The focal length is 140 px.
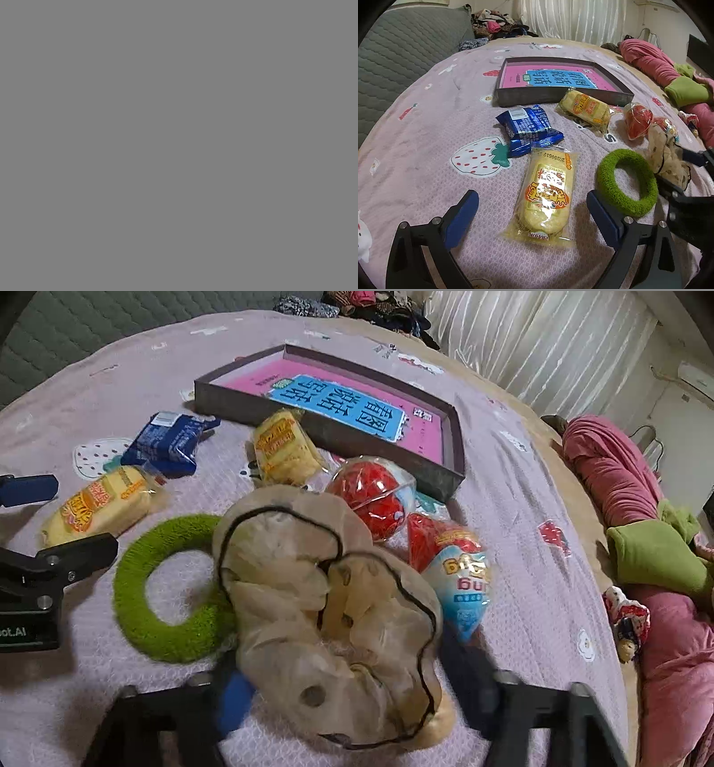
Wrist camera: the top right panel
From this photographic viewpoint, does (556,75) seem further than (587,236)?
Yes

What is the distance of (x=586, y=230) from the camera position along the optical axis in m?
0.10

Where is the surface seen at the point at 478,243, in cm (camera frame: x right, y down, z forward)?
(-4.8, 7.9, 9.2)

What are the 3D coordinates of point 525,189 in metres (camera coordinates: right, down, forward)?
(-0.007, 0.030, 0.110)

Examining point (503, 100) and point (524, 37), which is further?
point (524, 37)

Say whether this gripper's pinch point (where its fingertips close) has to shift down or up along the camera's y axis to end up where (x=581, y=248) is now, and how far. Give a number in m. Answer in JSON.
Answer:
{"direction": "down", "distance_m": 0.046}

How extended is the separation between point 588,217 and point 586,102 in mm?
160

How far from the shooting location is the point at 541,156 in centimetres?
12.7

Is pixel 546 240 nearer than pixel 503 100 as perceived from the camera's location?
Yes

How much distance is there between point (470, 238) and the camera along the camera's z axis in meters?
0.10

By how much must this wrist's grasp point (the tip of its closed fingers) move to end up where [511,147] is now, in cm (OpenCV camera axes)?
(-2.5, -4.1, 2.4)

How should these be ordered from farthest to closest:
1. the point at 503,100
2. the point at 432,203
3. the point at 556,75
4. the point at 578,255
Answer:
the point at 556,75 → the point at 503,100 → the point at 432,203 → the point at 578,255

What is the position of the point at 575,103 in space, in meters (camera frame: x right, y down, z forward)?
(0.065, -0.076, 0.200)

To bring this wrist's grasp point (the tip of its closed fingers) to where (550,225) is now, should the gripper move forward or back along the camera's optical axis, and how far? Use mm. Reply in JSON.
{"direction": "back", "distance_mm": 40}

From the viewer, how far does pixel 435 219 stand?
0.06 metres

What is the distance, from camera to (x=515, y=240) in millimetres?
97

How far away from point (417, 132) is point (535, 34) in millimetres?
2214

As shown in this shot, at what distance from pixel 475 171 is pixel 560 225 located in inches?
4.00

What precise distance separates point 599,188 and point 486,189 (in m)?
0.11

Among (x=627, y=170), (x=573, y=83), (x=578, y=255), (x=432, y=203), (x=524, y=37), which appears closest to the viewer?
(x=578, y=255)

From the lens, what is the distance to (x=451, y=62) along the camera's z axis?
17.64 inches

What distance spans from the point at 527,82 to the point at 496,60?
0.768 ft

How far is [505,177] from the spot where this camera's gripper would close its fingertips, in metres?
0.03

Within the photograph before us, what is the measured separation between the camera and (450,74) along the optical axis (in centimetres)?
34.9

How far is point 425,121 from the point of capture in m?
0.20

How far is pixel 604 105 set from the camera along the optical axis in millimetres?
177

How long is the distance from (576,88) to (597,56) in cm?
58.7
